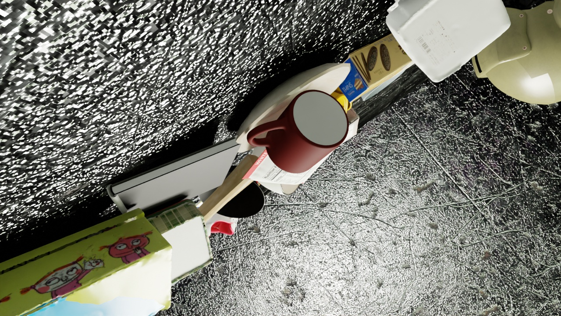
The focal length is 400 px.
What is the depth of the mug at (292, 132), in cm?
47.2
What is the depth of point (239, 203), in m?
0.714
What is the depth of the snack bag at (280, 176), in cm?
61.4
